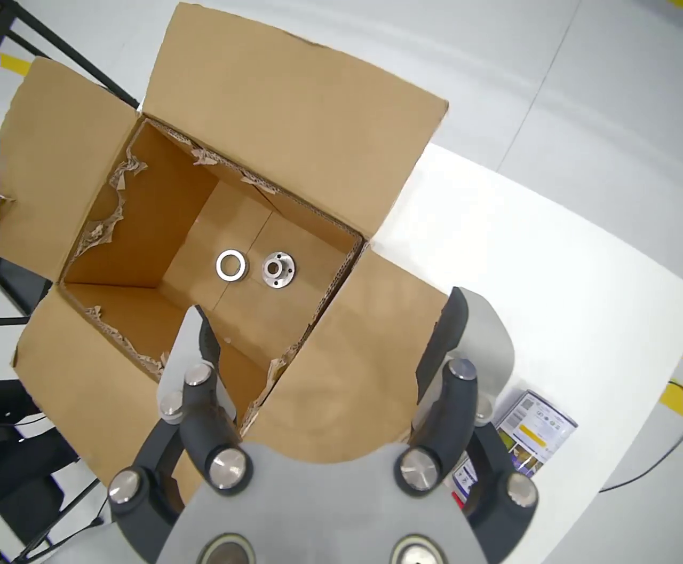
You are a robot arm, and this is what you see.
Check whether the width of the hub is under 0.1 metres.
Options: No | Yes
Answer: Yes
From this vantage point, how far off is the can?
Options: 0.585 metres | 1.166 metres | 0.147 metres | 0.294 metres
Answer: 0.294 metres
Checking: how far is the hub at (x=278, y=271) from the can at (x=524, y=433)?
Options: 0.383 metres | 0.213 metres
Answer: 0.383 metres
